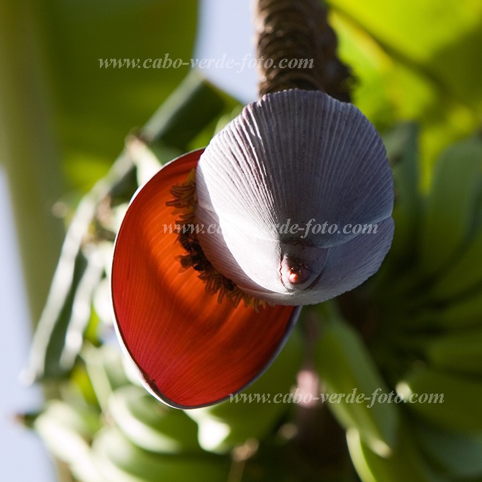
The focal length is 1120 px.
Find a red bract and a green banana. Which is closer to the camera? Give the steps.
Red bract: at (185, 308), depth ≈ 61.5 cm
Green banana: at (354, 381), depth ≈ 75.6 cm
Compare the depths: 61.5 < 75.6
Answer: red bract
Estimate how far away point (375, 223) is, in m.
0.531
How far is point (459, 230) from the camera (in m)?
0.915
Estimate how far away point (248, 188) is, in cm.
52.1
